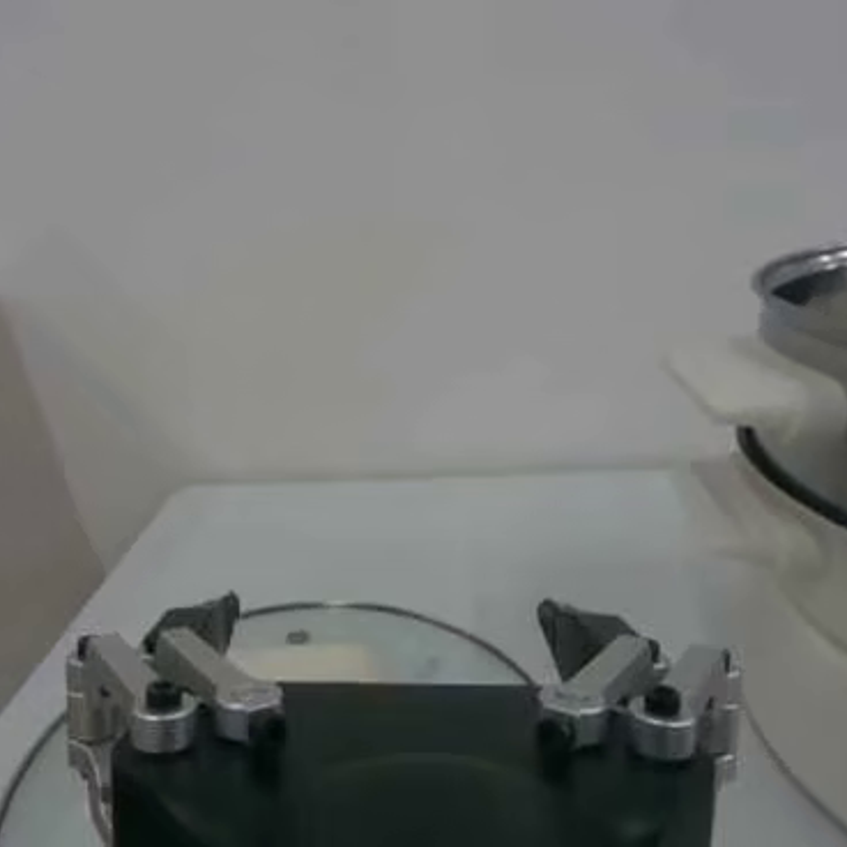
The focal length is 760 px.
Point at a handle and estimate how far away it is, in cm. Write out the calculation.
Location: (751, 387)
Endpoints: (668, 364), (845, 406)
Size in the image = sqrt((845 - 668)^2 + (406 - 364)^2) = 182 px
Real size: about 7.4 cm
Distance = focal length * real size / size in the image = 760 * 7.4 / 182 = 30.9 cm
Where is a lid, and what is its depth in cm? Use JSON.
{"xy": [367, 643], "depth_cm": 48.1}
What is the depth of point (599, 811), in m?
0.126
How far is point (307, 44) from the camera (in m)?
0.613
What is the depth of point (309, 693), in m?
0.163
